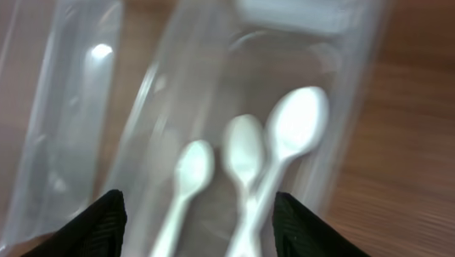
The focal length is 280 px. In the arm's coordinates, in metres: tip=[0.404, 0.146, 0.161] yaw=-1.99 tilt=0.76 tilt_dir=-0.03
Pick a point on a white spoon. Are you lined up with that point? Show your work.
White spoon: pixel (194, 168)
Spot straight below the gripper: (263, 188)
Gap right in the picture ≈ -0.063 m
Gap up in the picture ≈ 0.017 m
Picture right, in the arm's axes = (cos(yaw), sin(yaw)) = (cos(-1.99), sin(-1.99)) = (-0.407, -0.913)
Picture up, in the arm's axes = (-sin(yaw), cos(yaw)) = (0.913, -0.407)
Move = gap right * picture right + gap up * picture up = -0.063 * (-0.407, -0.913) + 0.017 * (0.913, -0.407) = (0.041, 0.051) m
Target = tip + move = (0.404, 0.146) + (0.041, 0.051) = (0.445, 0.197) m
Length of the move = sqrt(0.041^2 + 0.051^2) = 0.065 m
Lined up (within 0.02 m)? 0.065 >= 0.02, so no
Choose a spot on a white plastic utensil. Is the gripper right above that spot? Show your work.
White plastic utensil: pixel (244, 150)
Spot straight below the gripper: (263, 188)
Gap right in the picture ≈ -0.015 m
Gap up in the picture ≈ 0.034 m
Picture right, in the arm's axes = (cos(yaw), sin(yaw)) = (cos(-1.99), sin(-1.99)) = (-0.407, -0.913)
Picture up, in the arm's axes = (-sin(yaw), cos(yaw)) = (0.913, -0.407)
Move = gap right * picture right + gap up * picture up = -0.015 * (-0.407, -0.913) + 0.034 * (0.913, -0.407) = (0.037, 0.000) m
Target = tip + move = (0.404, 0.146) + (0.037, 0.000) = (0.441, 0.146) m
Length of the move = sqrt(0.037^2 + 0.000^2) = 0.037 m
Lined up (within 0.02 m)? 0.037 >= 0.02, so no
